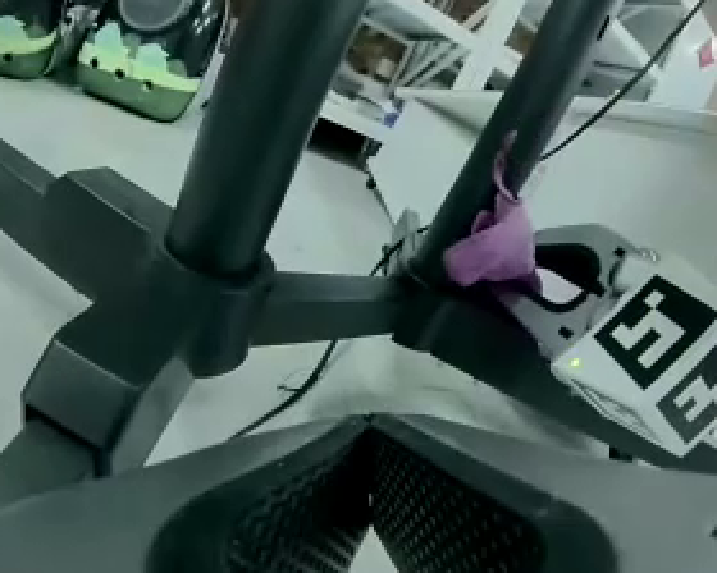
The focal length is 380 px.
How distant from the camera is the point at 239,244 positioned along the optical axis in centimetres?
18.0

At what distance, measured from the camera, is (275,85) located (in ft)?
0.469

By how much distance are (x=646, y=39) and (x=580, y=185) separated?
1906mm

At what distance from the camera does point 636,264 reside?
7.82 inches

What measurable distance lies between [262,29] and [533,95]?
0.206 meters

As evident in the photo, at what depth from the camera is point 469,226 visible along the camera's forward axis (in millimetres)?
294

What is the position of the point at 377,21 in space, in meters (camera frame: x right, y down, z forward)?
(0.087, -1.173, 1.485)

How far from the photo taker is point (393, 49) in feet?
5.348

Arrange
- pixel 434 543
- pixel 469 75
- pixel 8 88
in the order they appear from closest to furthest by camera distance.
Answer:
pixel 434 543 < pixel 8 88 < pixel 469 75

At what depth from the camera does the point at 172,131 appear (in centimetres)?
79.1

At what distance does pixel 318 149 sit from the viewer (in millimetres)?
1337

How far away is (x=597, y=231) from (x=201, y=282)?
265 mm

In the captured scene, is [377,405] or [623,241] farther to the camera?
[377,405]

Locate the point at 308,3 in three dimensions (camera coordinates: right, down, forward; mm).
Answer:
(-20, -110, 127)

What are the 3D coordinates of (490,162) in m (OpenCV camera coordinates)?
(0.100, -0.092, 0.274)

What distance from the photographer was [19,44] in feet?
1.843

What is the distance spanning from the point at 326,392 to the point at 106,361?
264 millimetres

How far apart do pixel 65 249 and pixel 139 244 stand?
0.067 m

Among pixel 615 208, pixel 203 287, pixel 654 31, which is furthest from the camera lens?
pixel 654 31

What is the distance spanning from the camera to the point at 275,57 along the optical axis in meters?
0.137

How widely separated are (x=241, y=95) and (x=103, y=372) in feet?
0.382

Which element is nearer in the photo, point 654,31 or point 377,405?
point 377,405

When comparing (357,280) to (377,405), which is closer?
(357,280)
